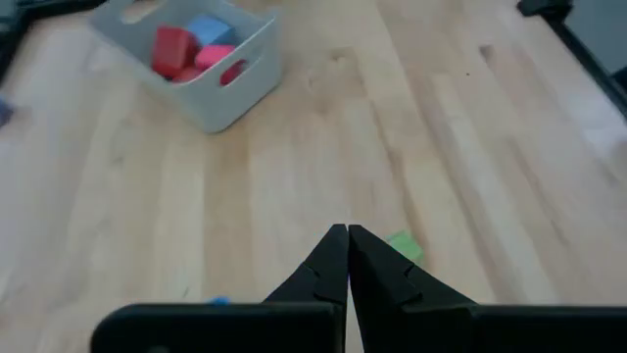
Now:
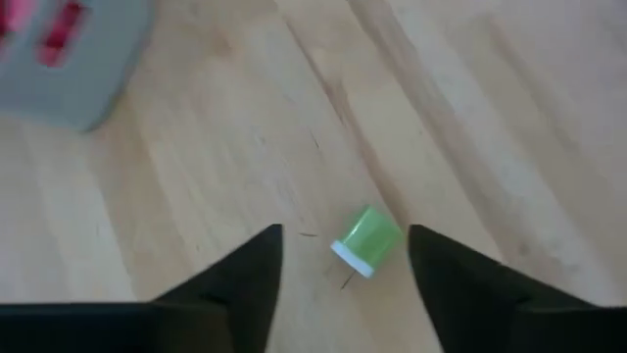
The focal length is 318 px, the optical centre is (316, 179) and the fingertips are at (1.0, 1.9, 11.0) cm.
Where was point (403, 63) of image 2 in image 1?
[448, 154]
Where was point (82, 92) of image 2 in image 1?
[224, 108]
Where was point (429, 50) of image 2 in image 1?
[469, 150]
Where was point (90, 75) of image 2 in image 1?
[233, 100]
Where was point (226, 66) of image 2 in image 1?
[322, 122]
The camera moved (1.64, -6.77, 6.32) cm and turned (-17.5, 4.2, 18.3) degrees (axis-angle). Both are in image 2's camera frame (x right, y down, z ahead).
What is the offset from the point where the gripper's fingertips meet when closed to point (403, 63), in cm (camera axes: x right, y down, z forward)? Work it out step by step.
In image 1: (448, 154)
Lens distortion: small
Corrected for the turn = (448, 154) rotated by (17.5, -4.2, -18.3) degrees = (401, 13)
Shift in y = 13 − 63 = -50 px
Pixels from centre = 13 − 179 = -166 px
Depth = (focal length × move down − pixels from centre × move ahead) / shift = (318 × (-6.77) − (-166) × 6.32) / (-50) = (-2152.86 − (-1049.12)) / (-50) = -1103.74 / (-50) = 22.1 cm
Right of the camera = (x − centre x) × depth / focal length = (403 − 316) × 22.1 / 318 = 6.0 cm
Down from the camera = (y − centre y) × depth / focal length = (63 − 179) × 22.1 / 318 = -8.1 cm
From the fingertips = (right, down, depth) − fingertips = (6.0, -8.1, 22.1) − (1.0, 1.9, 11.0) = (5.0, -10.0, 11.1) cm
Would the fingertips close on that exact spot? no
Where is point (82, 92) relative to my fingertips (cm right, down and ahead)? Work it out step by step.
In image 1: (224, 108)
Lens distortion: small
Corrected for the turn = (224, 108) rotated by (17.5, -4.2, -18.3) degrees = (149, 36)
Shift in x = 149 − 82 = 67 px
Pixels from centre = 149 − 316 = -167 px
Depth = (focal length × move right − pixels from centre × move ahead) / shift = (318 × 1.64 − (-167) × 6.32) / 67 = (521.52 − (-1055.44)) / 67 = 1576.96 / 67 = 23.5 cm
Right of the camera ≈ -17.5 cm
Down from the camera ≈ -6.5 cm
From the fingertips = (right, down, depth) − fingertips = (-17.5, -6.5, 23.5) − (1.0, 1.9, 11.0) = (-18.5, -8.4, 12.5) cm
Would the fingertips close on that exact spot? no
